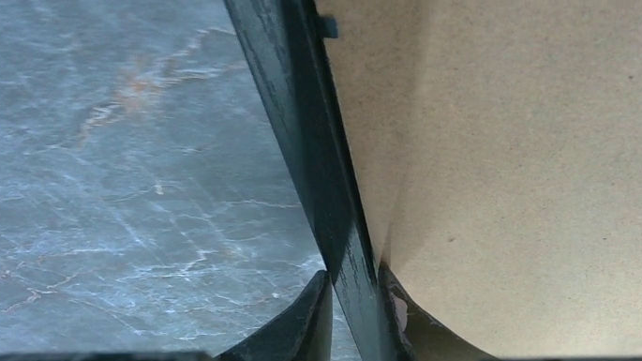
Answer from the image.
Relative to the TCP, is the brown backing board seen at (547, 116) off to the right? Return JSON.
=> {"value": true}
